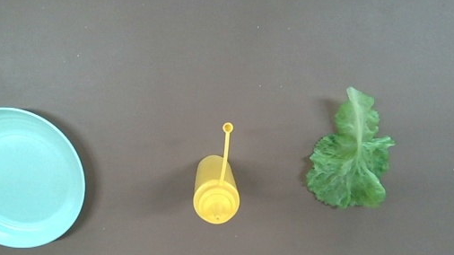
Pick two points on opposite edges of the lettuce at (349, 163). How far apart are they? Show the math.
Real size ~ 16.2 cm
Edge pixels: (342, 208), (361, 92)
Apparent size = sqrt((361 - 342)**2 + (208 - 92)**2) = 118 px
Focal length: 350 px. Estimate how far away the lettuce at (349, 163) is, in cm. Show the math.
Depth = focal length * real size / apparent size = 350 * 16.2 / 118 = 48.1 cm
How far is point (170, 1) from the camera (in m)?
0.44
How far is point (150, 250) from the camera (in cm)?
52.3
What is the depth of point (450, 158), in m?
0.48
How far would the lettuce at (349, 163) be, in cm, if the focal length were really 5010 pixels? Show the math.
Depth = focal length * real size / apparent size = 5010 * 16.2 / 118 = 687.8 cm
